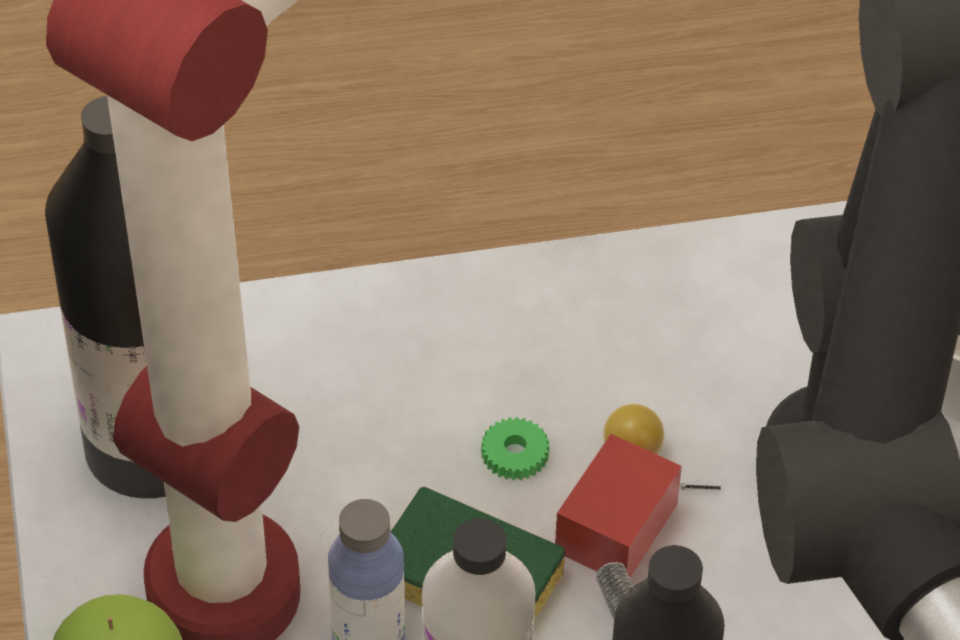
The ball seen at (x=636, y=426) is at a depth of 176 centimetres.
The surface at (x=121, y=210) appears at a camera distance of 158 centimetres.
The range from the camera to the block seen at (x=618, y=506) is 172 centimetres.
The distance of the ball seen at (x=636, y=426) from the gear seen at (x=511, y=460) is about 8 centimetres.
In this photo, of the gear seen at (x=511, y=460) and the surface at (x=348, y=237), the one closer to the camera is the gear seen at (x=511, y=460).
